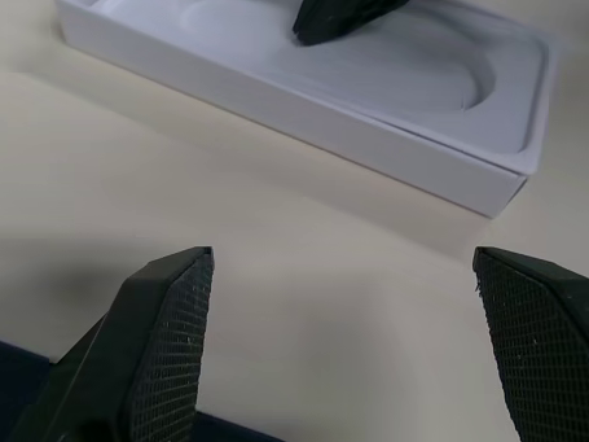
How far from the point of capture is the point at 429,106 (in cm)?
19.0

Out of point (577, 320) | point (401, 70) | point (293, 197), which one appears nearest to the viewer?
point (577, 320)

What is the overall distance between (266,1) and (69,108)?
100 millimetres

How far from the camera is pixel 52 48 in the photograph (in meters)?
0.18

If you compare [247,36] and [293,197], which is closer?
[293,197]

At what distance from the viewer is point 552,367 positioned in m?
0.07

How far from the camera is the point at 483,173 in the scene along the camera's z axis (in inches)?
6.23

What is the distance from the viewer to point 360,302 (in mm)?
144

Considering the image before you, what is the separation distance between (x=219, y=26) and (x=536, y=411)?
0.18m

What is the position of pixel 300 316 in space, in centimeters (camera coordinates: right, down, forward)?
(0.2, 2.6, 13.7)

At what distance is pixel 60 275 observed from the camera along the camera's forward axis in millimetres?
134

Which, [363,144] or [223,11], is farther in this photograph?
[223,11]

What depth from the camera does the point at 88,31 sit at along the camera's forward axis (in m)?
0.18

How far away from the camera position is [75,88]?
17.3cm

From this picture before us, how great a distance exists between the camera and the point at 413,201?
0.560 feet

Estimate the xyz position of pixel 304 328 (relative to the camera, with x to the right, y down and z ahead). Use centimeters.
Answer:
(0.3, 2.8, 13.5)

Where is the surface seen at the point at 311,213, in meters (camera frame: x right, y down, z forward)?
(0.005, -0.003, 0.161)

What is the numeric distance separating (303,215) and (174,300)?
87 mm

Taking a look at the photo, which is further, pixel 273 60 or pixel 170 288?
pixel 273 60

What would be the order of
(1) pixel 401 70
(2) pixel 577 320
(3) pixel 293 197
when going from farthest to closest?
1. (1) pixel 401 70
2. (3) pixel 293 197
3. (2) pixel 577 320

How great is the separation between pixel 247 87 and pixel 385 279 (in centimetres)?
7.9

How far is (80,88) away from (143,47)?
2.6 cm

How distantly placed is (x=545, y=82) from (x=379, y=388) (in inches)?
5.35
